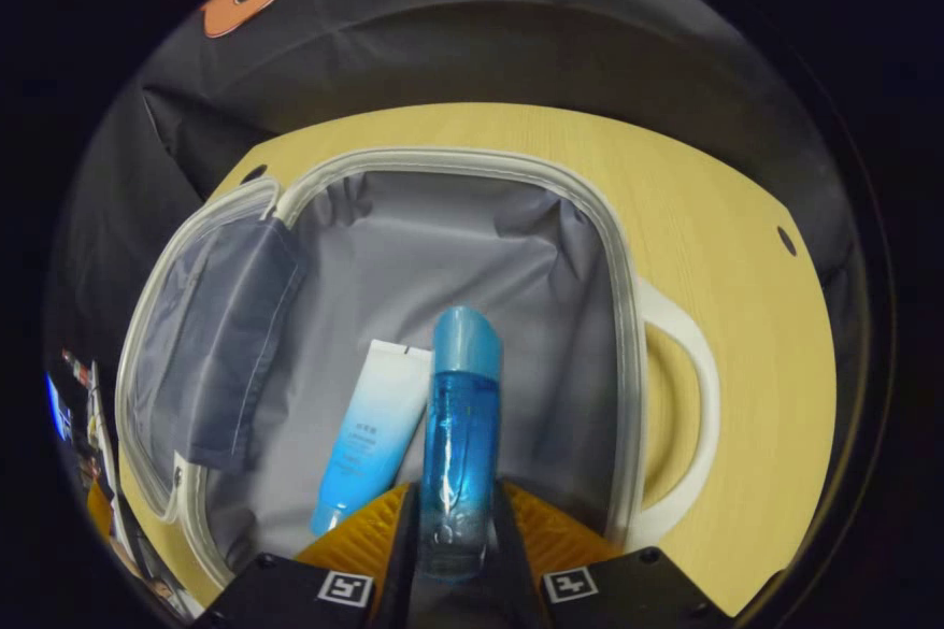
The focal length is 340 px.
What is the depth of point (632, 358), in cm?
12.5
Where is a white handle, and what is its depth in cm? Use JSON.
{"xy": [670, 504], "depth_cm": 12.4}
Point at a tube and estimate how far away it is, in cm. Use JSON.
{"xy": [383, 411], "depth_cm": 19.2}
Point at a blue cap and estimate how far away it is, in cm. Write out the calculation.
Position in the image: (465, 336)
Edges: (434, 337), (501, 346)
Span in the image = √((501 - 434)² + (346 - 337)²) = 68 px
Actual span ≈ 3.8 cm
Distance = focal length · actual span / span in the image = 340 · 3.8 / 68 = 19.0 cm
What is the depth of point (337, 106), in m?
0.444
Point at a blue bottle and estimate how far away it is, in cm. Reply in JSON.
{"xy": [459, 434], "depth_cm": 15.6}
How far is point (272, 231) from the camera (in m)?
0.197
